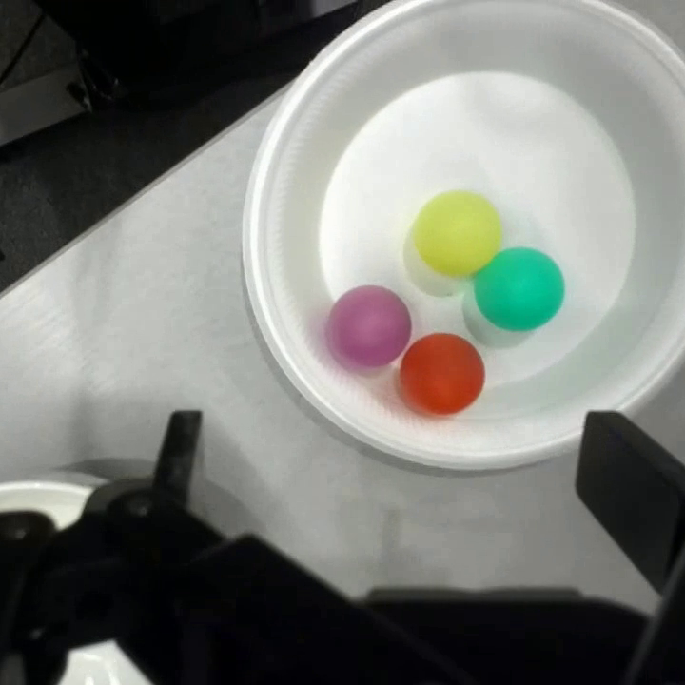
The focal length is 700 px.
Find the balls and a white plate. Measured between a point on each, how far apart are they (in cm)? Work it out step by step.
Balls: at (520, 287), depth: about 31.6 cm
White plate: at (551, 134), depth: about 33.6 cm
Offset in the image plane: about 7.9 cm
Depth offset = 33.6 - 31.6 = 2.0 cm
Total distance = sqrt(offset in the image plane^2 + depth offset^2) = sqrt(7.9^2 + 2.0^2) = 8.1 cm
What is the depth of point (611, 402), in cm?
34.0
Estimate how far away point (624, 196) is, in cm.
33.9
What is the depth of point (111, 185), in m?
1.099
